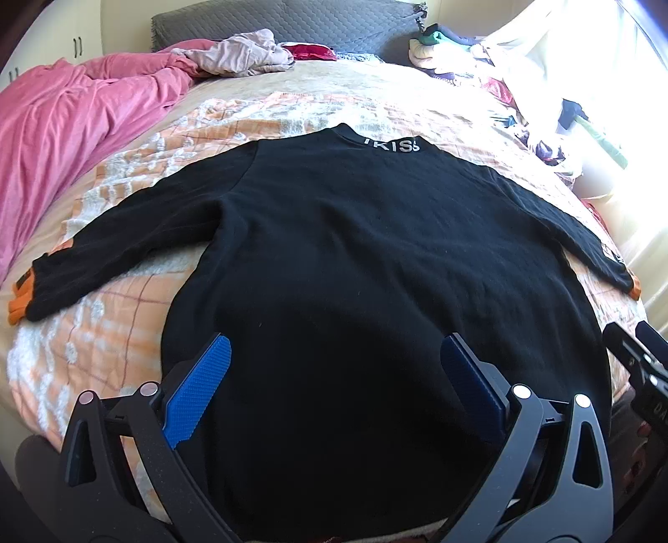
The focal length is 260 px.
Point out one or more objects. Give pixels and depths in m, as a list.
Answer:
- black sweater (355,251): 0.208 m

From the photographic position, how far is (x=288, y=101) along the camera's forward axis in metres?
0.499

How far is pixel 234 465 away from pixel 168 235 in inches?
7.40

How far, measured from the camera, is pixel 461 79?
3.799ft

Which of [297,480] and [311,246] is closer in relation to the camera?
[297,480]

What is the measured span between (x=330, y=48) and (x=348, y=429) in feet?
6.962

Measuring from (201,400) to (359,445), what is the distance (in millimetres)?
94

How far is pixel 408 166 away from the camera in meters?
0.318

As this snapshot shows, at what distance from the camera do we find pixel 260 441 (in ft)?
0.391

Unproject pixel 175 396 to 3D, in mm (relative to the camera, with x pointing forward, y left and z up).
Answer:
(65, 52, -43)

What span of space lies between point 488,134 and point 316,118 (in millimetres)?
479

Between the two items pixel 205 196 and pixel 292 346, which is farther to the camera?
pixel 205 196

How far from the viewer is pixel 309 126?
1.276 feet

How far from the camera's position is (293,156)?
0.297m

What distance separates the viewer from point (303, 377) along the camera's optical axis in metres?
0.140

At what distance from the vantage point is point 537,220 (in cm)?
26.2

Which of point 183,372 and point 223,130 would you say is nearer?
point 183,372

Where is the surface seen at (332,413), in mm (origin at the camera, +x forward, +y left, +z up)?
(131, 0, -85)
